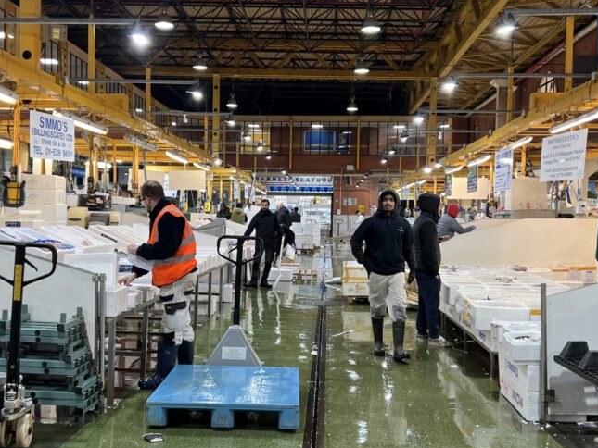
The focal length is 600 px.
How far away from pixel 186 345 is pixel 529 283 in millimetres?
4344

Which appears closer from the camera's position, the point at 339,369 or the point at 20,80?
the point at 339,369

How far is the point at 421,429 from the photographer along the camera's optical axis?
4253mm

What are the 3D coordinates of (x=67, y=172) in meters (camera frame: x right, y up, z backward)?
(-4.45, 0.98, -11.34)

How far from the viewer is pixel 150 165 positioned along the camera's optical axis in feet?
76.3

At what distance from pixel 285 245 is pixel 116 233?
7.45 m

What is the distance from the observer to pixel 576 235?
9164mm

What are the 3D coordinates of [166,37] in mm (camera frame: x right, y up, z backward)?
(-4277, 5997, -19291)

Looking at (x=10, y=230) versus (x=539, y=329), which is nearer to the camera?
(x=539, y=329)

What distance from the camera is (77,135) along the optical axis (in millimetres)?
14269

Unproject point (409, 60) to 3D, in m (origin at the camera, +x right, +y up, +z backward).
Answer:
(4.15, 6.17, -22.92)

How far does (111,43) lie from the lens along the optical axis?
68.7 ft

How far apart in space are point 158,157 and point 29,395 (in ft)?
53.7

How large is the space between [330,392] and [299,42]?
16305mm

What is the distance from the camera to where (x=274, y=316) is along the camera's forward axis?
28.6 ft

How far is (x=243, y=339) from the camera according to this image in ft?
16.2

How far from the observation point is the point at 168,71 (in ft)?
70.8

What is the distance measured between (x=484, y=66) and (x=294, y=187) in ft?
47.6

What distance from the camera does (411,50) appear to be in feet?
62.7

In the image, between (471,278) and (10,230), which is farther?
(471,278)

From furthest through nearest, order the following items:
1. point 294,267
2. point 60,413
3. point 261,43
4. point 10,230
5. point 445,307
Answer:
1. point 261,43
2. point 294,267
3. point 445,307
4. point 10,230
5. point 60,413

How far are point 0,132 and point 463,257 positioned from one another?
37.4ft

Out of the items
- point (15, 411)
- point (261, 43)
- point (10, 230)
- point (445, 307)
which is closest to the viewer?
point (15, 411)
